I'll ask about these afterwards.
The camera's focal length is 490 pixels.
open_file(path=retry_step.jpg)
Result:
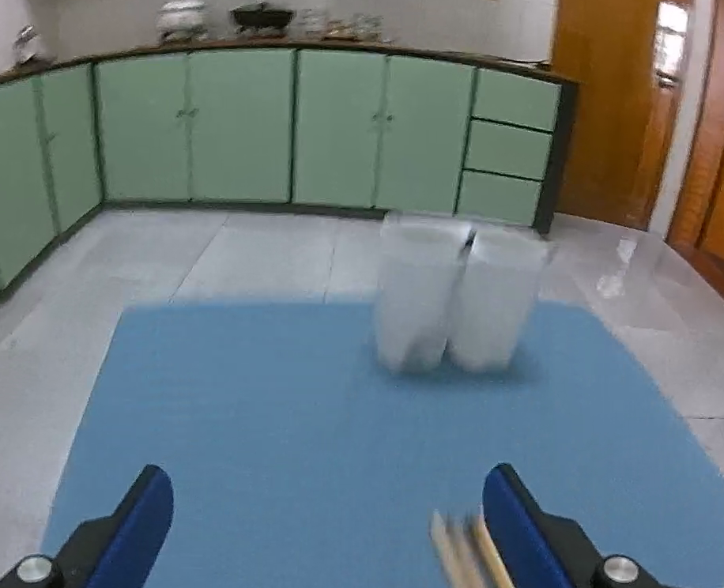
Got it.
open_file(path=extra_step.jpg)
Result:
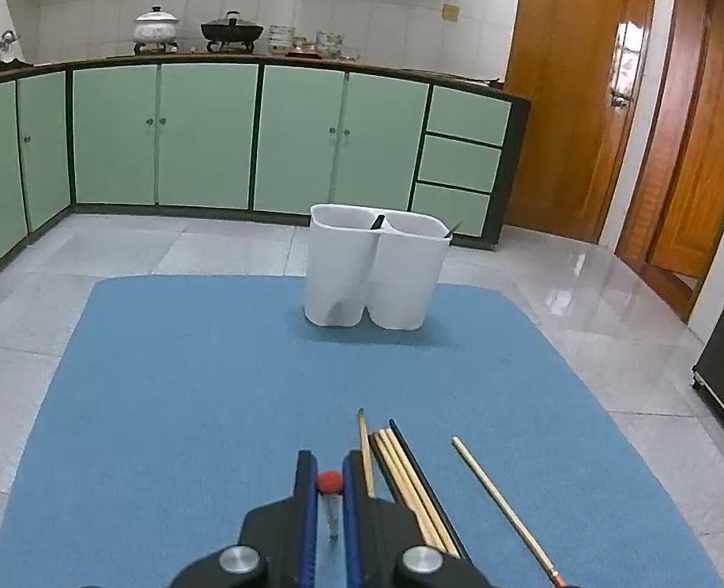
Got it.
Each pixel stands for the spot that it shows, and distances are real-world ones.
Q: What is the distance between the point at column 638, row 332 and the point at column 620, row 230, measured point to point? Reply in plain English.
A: Going straight from the point at column 638, row 332 to the point at column 620, row 230 covers 1.19 meters.
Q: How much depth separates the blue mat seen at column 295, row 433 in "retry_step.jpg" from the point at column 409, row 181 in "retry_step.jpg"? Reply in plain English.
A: The depth offset of the point at column 409, row 181 in "retry_step.jpg" relative to the blue mat seen at column 295, row 433 in "retry_step.jpg" is 1.72 meters.
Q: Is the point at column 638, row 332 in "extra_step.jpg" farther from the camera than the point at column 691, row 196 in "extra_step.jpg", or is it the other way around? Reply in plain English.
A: Given the point at column 638, row 332 in "extra_step.jpg" and the point at column 691, row 196 in "extra_step.jpg", the farther one from the lens is the point at column 691, row 196 in "extra_step.jpg".
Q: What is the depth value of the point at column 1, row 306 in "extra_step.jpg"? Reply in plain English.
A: The point at column 1, row 306 in "extra_step.jpg" sits 1.33 meters from the camera.
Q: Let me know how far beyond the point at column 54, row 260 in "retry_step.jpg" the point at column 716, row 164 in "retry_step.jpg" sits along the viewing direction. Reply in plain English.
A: The depth gap between the point at column 54, row 260 in "retry_step.jpg" and the farther point at column 716, row 164 in "retry_step.jpg" is 0.63 meters.
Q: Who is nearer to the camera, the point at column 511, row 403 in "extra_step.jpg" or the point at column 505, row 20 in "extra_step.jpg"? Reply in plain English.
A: Looking at the point at column 511, row 403 in "extra_step.jpg" and the point at column 505, row 20 in "extra_step.jpg", the camera sits closer to the point at column 511, row 403 in "extra_step.jpg".
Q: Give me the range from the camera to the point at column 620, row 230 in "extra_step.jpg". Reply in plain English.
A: The distance between the lens and the point at column 620, row 230 in "extra_step.jpg" is 2.82 meters.
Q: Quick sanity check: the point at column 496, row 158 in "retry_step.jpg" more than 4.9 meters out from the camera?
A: no
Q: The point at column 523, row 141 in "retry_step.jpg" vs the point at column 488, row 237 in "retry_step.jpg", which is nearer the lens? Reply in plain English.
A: The point at column 523, row 141 in "retry_step.jpg" and the point at column 488, row 237 in "retry_step.jpg" differ in depth, and the closer of them is the point at column 488, row 237 in "retry_step.jpg".
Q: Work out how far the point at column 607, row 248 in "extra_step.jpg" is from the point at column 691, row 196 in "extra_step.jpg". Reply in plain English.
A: distance from the point at column 607, row 248 in "extra_step.jpg" to the point at column 691, row 196 in "extra_step.jpg" is roughly 0.72 meters
